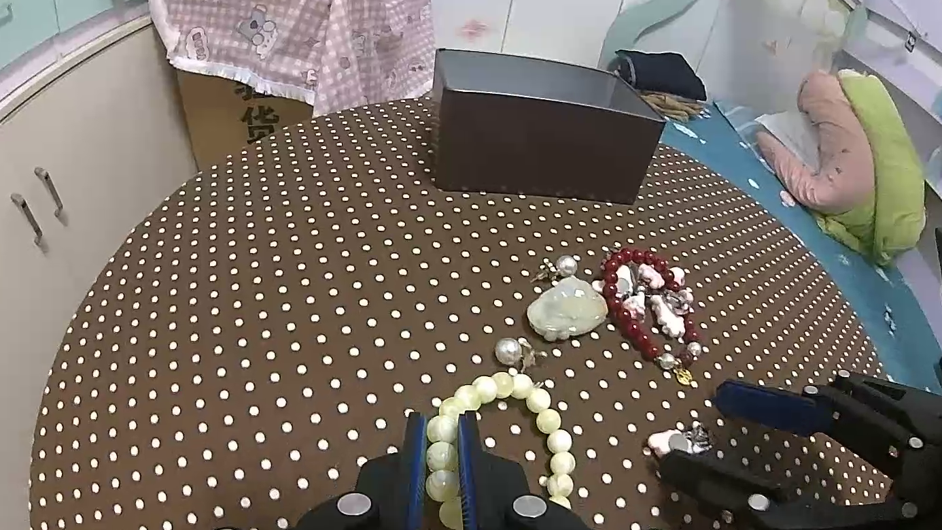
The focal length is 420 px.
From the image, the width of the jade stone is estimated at 2.7 centimetres.
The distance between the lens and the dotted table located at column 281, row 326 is 18.2 centimetres.
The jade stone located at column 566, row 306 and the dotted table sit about 13.3 centimetres from each other.
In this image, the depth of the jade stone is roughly 19.2 centimetres.
